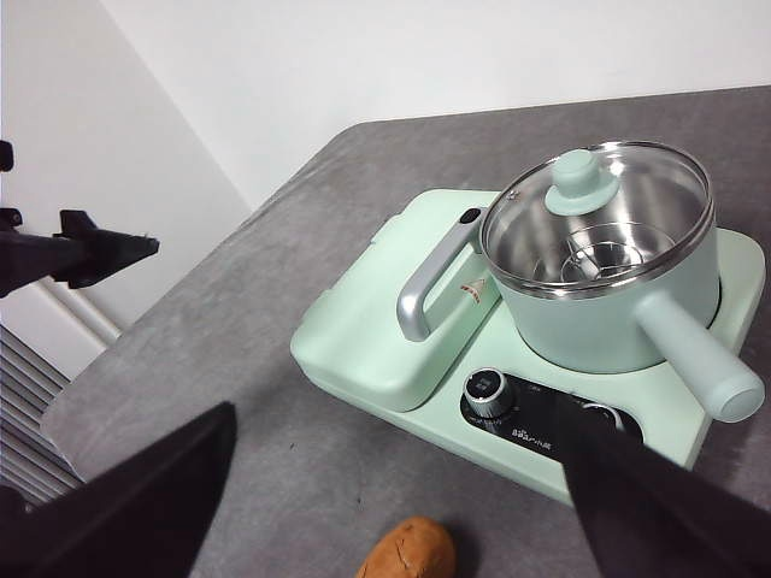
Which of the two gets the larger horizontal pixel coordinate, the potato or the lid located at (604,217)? The lid.
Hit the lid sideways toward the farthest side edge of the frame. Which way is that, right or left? Left.
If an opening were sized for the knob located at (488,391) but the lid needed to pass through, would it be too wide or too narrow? Too narrow.
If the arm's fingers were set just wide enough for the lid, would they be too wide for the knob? Yes.
